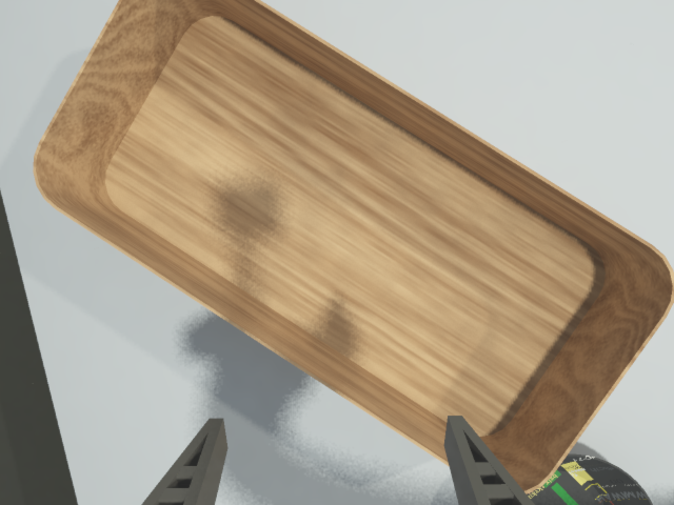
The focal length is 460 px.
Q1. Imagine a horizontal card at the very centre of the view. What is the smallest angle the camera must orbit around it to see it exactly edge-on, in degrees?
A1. 85

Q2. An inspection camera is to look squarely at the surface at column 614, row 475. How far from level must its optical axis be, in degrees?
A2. 43

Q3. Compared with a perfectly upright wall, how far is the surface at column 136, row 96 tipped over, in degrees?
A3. 0

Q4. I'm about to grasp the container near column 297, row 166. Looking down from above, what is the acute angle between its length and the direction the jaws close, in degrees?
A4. 33

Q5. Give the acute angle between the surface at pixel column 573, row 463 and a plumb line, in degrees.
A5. 45

